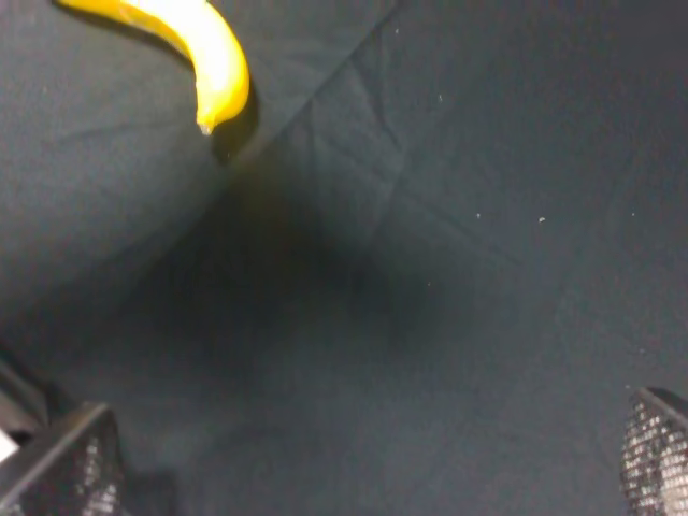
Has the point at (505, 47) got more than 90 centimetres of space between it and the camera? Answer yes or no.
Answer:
No.
